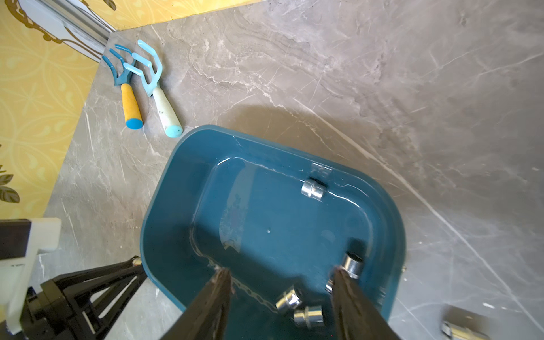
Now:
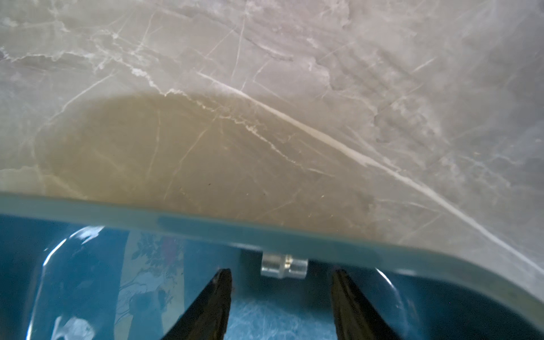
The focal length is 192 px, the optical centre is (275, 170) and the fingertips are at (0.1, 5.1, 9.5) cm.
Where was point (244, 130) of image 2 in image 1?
[309, 129]
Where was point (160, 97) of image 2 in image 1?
[273, 108]
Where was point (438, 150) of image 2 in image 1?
[413, 158]
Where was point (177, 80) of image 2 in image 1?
[283, 100]
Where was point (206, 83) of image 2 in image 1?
[296, 104]
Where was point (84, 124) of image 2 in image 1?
[238, 115]
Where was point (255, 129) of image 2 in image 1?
[315, 130]
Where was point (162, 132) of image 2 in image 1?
[270, 124]
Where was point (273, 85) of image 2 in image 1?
[329, 109]
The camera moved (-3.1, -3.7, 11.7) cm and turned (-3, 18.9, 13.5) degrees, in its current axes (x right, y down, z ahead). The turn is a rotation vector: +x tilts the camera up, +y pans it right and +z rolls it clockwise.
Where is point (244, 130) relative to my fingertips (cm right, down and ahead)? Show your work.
Match in image 1: (309, 129)
Lens distortion: small, but non-square pixels can throw off triangulation
Depth: about 12.1 cm
Right of the camera = (x - centre x) * depth / focal length = (244 - 275) * 12.1 / 192 = -2.0 cm
Down from the camera = (y - centre y) * depth / focal length = (130 - 170) * 12.1 / 192 = -2.5 cm
From the fingertips = (right, down, depth) - fingertips = (-2.0, -2.5, 12.1) - (0.1, 5.1, 9.5) = (-2.1, -7.6, 2.6) cm
Would closing now pinch that exact spot? no
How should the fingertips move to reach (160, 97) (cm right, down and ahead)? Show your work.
Match in image 1: (273, 108)
Lens distortion: small, but non-square pixels can throw off triangulation
Depth: about 12.8 cm
Right of the camera: about -7.7 cm
Down from the camera: about -4.6 cm
From the fingertips = (right, down, depth) - fingertips = (-7.7, -4.6, 12.8) - (0.1, 5.1, 9.5) = (-7.8, -9.7, 3.3) cm
Would closing now pinch that exact spot? no
